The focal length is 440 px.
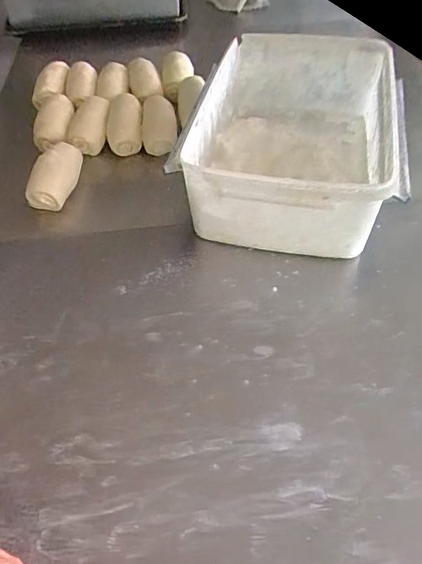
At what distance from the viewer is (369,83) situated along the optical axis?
0.679m

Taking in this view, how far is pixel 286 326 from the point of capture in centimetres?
46.7

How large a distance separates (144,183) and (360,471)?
476 millimetres

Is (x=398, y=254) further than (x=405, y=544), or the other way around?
(x=398, y=254)

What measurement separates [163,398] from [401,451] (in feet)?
0.714

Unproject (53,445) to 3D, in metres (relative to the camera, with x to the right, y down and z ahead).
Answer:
(-0.142, 0.147, 0.396)

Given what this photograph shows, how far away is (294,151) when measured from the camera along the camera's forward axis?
0.640 metres

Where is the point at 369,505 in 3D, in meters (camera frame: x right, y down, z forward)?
(0.128, 0.180, 0.354)

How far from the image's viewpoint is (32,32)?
100.9 centimetres

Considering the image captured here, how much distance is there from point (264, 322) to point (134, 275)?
0.550 feet

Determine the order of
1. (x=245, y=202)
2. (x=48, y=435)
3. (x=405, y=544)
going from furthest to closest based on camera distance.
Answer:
(x=245, y=202)
(x=48, y=435)
(x=405, y=544)

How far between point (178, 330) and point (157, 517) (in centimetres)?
18.0

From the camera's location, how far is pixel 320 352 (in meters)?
0.446

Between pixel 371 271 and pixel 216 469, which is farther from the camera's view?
pixel 371 271

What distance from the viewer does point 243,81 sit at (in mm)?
715

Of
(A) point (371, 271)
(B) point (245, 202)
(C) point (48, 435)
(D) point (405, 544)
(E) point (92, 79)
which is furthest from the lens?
(E) point (92, 79)

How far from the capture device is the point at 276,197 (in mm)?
447

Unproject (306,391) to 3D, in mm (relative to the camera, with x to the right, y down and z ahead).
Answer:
(90, 104, 417)

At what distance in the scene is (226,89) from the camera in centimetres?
64.6

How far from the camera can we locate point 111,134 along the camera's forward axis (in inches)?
27.07

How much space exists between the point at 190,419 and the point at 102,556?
4.94 inches

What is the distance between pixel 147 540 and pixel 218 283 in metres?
0.265

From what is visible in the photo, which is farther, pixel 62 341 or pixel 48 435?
pixel 62 341
